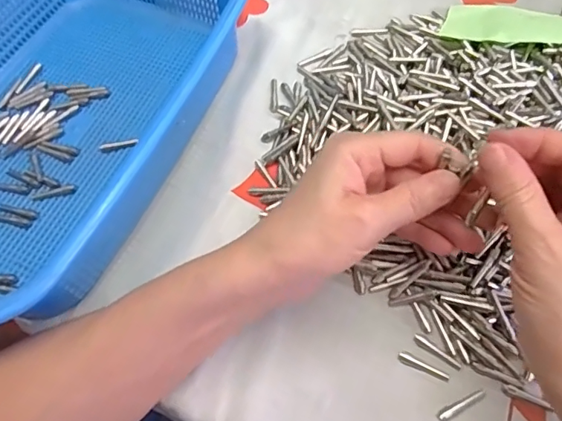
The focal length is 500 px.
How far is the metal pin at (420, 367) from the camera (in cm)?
28.0
